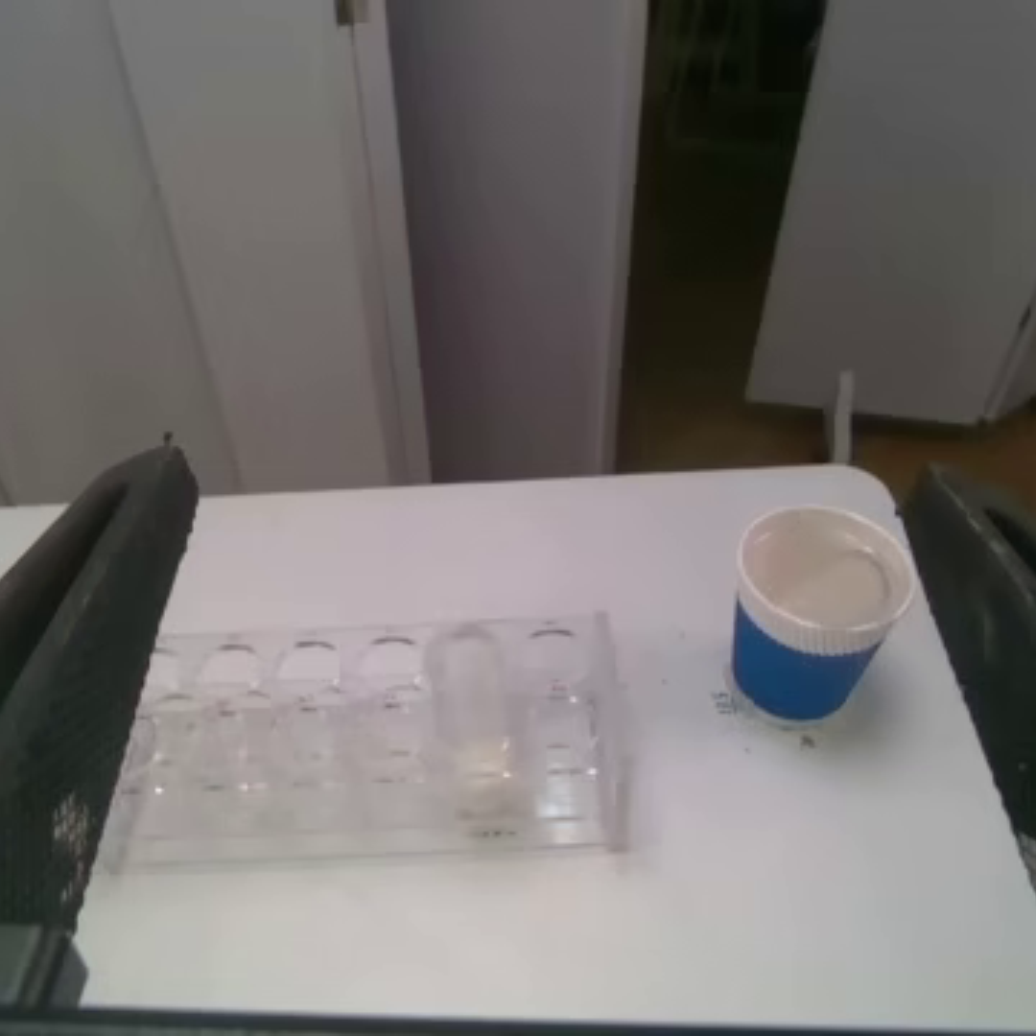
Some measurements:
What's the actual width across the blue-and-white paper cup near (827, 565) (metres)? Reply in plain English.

The span of the blue-and-white paper cup near (827, 565) from edge to edge is 0.065 metres.

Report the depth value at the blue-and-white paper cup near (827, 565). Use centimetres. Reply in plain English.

In this image, the depth of the blue-and-white paper cup near (827, 565) is roughly 42.0 centimetres.

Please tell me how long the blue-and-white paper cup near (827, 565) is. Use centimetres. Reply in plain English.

Physically, the blue-and-white paper cup near (827, 565) is about 10.1 centimetres in length.

